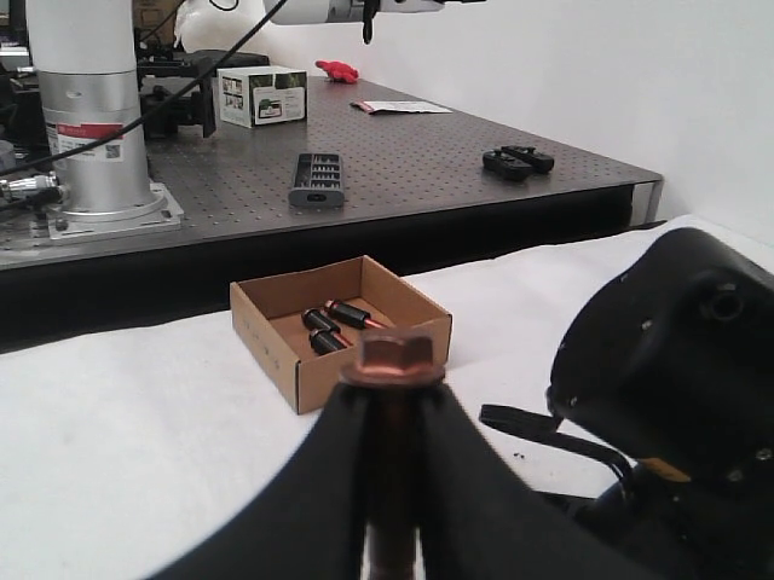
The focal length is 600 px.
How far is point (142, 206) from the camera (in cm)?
63.0
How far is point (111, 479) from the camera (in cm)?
38.7
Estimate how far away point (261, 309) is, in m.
0.554
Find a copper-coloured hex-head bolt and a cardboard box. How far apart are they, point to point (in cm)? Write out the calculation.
Copper-coloured hex-head bolt: pixel (396, 357), depth: about 10.8 cm
Cardboard box: pixel (259, 96), depth: about 105.4 cm
Difference in the image plane: about 38.7 cm
Depth difference = 105.4 - 10.8 = 94.6 cm
Distance = sqrt(difference in the image plane^2 + depth difference^2) = sqrt(38.7^2 + 94.6^2) = 102.2 cm
